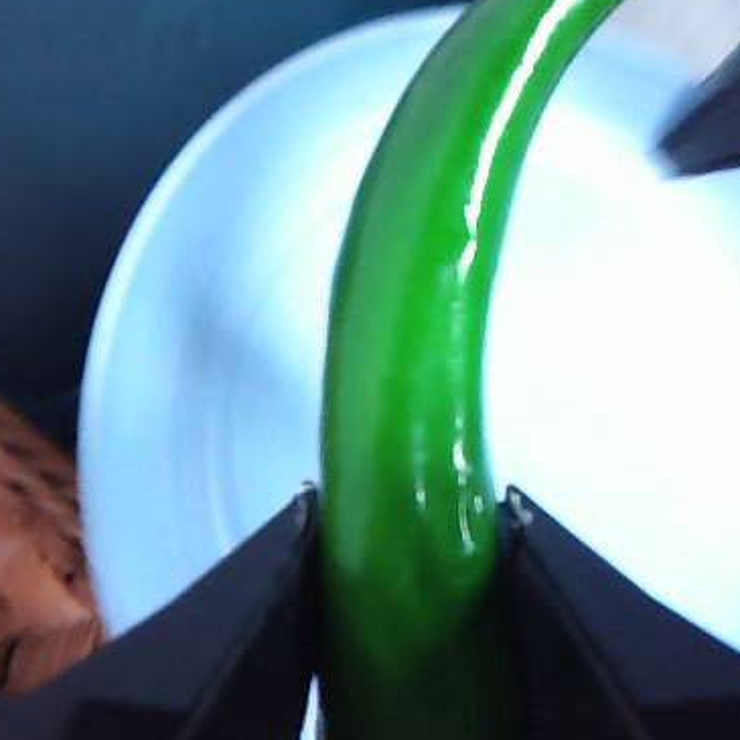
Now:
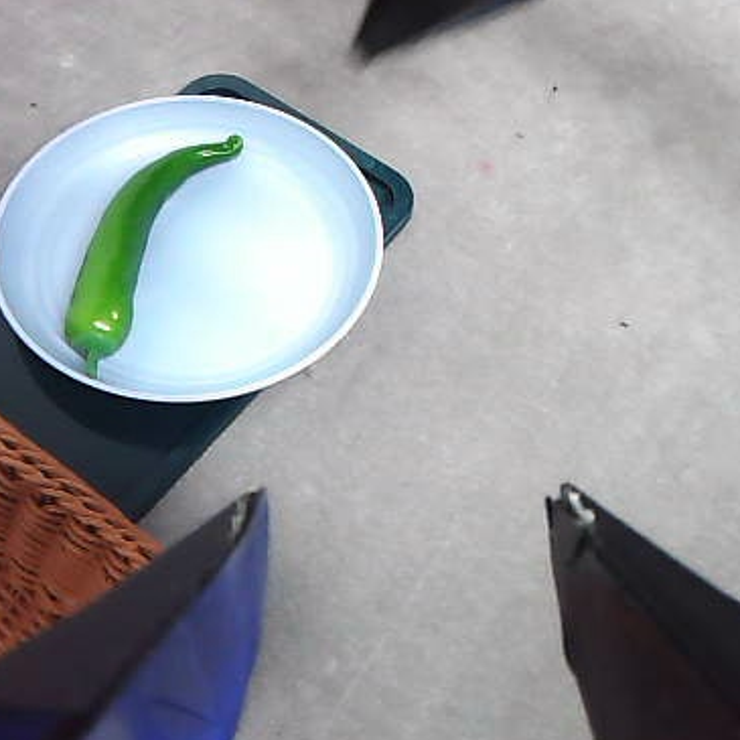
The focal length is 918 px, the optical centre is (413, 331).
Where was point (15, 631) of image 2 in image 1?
out of view
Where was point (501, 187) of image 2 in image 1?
out of view
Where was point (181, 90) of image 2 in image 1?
out of view
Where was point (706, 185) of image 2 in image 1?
out of view
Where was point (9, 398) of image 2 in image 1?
out of view
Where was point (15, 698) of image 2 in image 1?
on the gripper
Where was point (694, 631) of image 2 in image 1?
on the gripper
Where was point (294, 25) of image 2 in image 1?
out of view
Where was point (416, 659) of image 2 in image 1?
hidden
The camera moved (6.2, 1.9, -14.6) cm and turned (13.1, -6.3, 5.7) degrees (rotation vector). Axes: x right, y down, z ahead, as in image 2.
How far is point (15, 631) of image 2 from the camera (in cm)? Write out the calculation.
Same point in image 1: out of view, so can't triangulate
Depth by eye ≈ 38.7 cm
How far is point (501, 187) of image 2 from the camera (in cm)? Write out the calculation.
Same point in image 1: out of view, so can't triangulate
Depth by eye ≈ 56.2 cm
